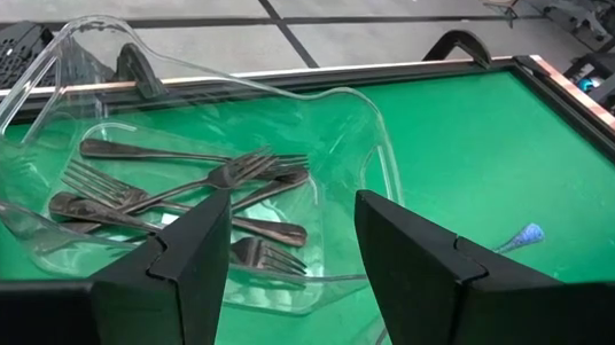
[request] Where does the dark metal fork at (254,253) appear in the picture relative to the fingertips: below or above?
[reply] below
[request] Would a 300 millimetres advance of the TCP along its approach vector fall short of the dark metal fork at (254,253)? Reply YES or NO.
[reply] NO
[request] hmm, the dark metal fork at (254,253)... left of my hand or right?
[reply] left
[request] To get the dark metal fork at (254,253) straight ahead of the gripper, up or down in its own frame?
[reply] down
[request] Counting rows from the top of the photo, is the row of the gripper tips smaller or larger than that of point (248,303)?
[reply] smaller
